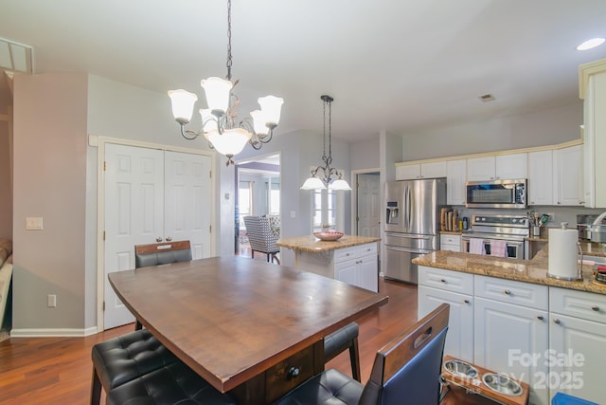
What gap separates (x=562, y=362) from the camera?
1580 millimetres

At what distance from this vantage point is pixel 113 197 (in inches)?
114

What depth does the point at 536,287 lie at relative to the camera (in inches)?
65.5

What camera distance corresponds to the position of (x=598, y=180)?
1646 millimetres

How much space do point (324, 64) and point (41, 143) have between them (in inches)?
113

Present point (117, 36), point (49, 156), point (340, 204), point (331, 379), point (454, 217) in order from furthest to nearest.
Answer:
point (340, 204) > point (454, 217) > point (49, 156) > point (117, 36) > point (331, 379)

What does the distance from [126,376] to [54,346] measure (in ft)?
6.35

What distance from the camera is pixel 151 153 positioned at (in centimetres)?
314

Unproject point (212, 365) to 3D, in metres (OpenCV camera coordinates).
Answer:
(-0.27, 0.49, 0.84)

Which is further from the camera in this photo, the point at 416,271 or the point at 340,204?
the point at 340,204

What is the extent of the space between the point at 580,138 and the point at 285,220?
420 cm

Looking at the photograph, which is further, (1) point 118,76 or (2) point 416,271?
(2) point 416,271

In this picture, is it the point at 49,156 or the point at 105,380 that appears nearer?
the point at 105,380

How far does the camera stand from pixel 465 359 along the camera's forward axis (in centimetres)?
194

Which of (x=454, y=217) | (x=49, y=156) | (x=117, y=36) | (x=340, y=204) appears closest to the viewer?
(x=117, y=36)

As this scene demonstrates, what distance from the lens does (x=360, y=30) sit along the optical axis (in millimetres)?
2094

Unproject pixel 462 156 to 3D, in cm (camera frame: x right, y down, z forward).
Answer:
(251, -73, 435)

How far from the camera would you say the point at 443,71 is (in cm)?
275

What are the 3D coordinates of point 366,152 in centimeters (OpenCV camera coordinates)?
(130, -102, 560)

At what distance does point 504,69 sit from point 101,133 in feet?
13.4

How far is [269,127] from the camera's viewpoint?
6.35ft

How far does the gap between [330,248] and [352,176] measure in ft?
10.3

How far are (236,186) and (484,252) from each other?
6.14m
